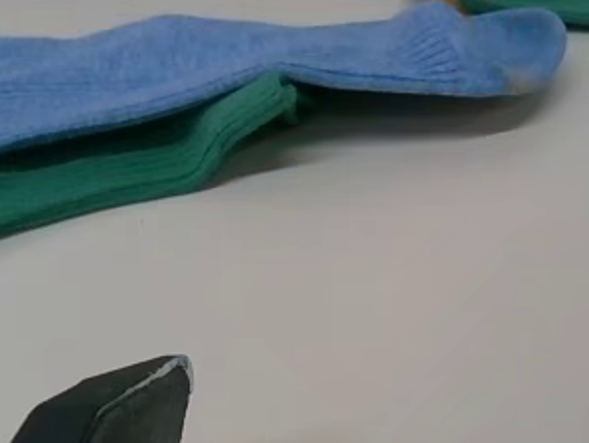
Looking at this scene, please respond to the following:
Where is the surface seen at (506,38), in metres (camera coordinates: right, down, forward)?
(0.061, -0.052, 0.224)

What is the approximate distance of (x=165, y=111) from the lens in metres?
0.209

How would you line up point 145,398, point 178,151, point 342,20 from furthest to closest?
point 342,20 > point 178,151 > point 145,398

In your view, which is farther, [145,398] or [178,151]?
[178,151]

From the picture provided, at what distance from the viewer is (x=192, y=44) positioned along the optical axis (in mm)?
244

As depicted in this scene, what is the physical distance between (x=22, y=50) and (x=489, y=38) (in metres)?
0.141

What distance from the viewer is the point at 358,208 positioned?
0.189 metres

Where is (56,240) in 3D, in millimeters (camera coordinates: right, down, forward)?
(-57, 5, 195)

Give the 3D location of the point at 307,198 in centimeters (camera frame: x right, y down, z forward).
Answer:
(0.3, -0.5, 19.5)

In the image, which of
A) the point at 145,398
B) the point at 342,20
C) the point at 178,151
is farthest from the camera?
the point at 342,20

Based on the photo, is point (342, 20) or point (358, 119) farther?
point (342, 20)

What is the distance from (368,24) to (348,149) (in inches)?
2.07

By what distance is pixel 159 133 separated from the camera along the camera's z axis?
215mm

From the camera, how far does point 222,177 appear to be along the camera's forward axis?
21.0 centimetres

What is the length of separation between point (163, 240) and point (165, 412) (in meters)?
0.101

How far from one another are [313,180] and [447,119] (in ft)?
0.149

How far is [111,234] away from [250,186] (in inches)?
1.41

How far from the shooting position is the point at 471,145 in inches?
8.13

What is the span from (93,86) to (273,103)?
6.5cm

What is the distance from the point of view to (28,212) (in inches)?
7.75

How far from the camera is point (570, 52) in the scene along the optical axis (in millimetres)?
247

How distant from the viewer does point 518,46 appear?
22.1cm
